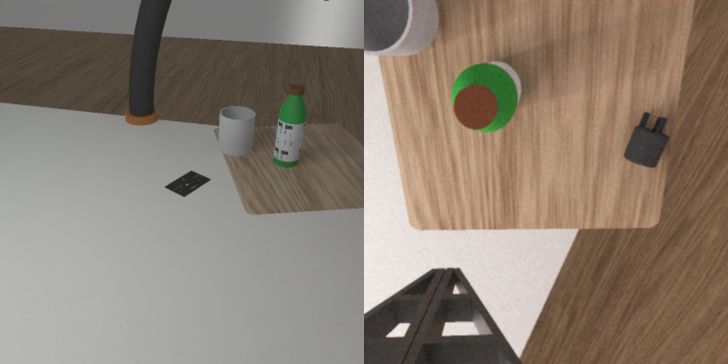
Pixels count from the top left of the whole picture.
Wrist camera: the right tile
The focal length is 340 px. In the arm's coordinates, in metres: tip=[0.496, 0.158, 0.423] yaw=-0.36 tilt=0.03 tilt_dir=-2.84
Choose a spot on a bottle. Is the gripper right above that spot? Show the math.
Bottle: at (481, 100)
Going straight down, the gripper lands at: (511, 111)
Offset right in the image ≈ -0.009 m
Offset up in the image ≈ 0.032 m
Image right, in the arm's axes = (cos(yaw), sin(yaw)) = (cos(-0.36), sin(-0.36)) = (0.936, -0.352)
Image up, in the arm's axes = (-sin(yaw), cos(yaw)) = (0.352, 0.936)
Move = offset right × image right + offset up × image up = -0.009 × (0.936, -0.352) + 0.032 × (0.352, 0.936) = (0.003, 0.033) m
New position = tip + move = (0.496, 0.158) + (0.003, 0.033) = (0.499, 0.191) m
Distance to move = √(0.003² + 0.033²) = 0.033 m
Lined up (within 0.02 m)? 0.033 ≥ 0.02, so no
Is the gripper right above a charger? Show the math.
Charger: at (647, 142)
Going straight down, the gripper lands at: (511, 111)
Offset right in the image ≈ 0.154 m
Offset up in the image ≈ -0.032 m
Image right, in the arm's axes = (cos(yaw), sin(yaw)) = (cos(-0.36), sin(-0.36)) = (0.936, -0.352)
Image up, in the arm's axes = (-sin(yaw), cos(yaw)) = (0.352, 0.936)
Move = offset right × image right + offset up × image up = 0.154 × (0.936, -0.352) + (-0.032) × (0.352, 0.936) = (0.133, -0.084) m
New position = tip + move = (0.496, 0.158) + (0.133, -0.084) = (0.629, 0.074) m
Distance to move = √(0.133² + (-0.084)²) = 0.157 m
Lined up (within 0.02 m)? 0.157 ≥ 0.02, so no
